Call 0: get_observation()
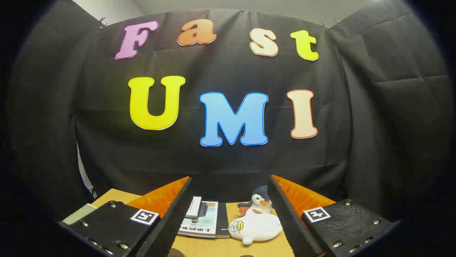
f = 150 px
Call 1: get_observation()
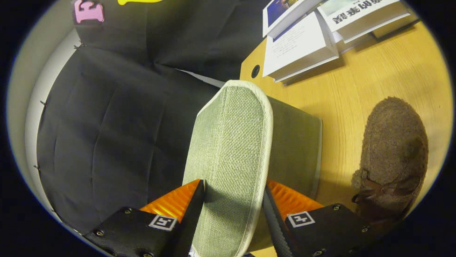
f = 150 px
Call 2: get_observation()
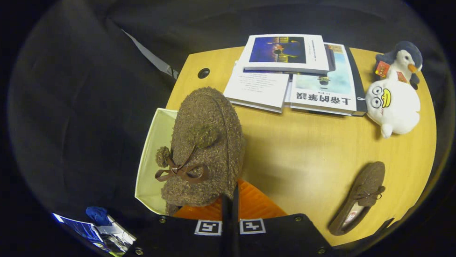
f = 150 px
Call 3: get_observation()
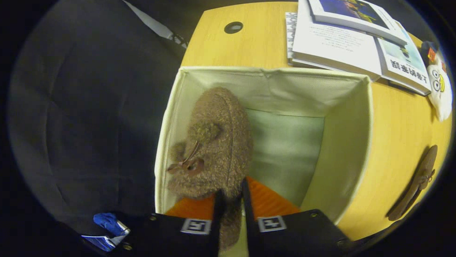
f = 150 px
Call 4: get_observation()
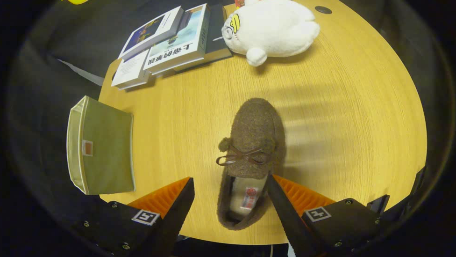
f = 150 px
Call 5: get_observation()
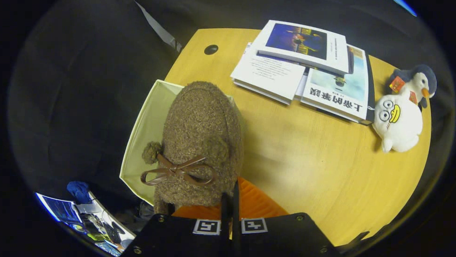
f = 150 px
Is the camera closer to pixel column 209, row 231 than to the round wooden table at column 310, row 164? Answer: yes
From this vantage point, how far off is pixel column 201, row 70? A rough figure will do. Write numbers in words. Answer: fifty centimetres
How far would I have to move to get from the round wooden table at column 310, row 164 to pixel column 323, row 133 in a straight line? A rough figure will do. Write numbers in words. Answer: nine centimetres
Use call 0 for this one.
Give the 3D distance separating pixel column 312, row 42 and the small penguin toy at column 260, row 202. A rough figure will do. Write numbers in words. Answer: one hundred nine centimetres
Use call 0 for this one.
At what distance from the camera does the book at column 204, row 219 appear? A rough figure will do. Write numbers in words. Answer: fifty centimetres
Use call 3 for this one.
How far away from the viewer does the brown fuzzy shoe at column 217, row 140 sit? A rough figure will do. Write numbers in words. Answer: fourteen centimetres
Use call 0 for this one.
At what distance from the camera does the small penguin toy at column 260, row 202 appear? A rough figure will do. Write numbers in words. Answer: fifty centimetres
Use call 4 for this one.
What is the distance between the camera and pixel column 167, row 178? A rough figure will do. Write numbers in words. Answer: thirty-two centimetres
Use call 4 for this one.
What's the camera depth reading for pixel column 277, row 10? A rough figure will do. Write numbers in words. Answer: seventeen centimetres
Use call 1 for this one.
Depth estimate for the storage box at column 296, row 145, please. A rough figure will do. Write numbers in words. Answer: nineteen centimetres
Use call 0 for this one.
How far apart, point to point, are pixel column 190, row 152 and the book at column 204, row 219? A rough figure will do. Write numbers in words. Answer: thirty-nine centimetres
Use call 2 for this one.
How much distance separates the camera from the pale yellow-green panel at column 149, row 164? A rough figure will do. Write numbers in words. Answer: thirty-five centimetres
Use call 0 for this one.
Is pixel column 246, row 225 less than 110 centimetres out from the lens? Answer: yes
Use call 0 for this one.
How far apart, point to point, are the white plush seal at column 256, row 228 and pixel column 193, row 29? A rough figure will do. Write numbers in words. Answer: one hundred fifteen centimetres
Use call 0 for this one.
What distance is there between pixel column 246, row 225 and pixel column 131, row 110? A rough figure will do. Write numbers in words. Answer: eighty-three centimetres
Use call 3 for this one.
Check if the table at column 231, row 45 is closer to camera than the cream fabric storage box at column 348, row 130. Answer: no
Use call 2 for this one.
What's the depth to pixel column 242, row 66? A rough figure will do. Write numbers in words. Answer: forty centimetres
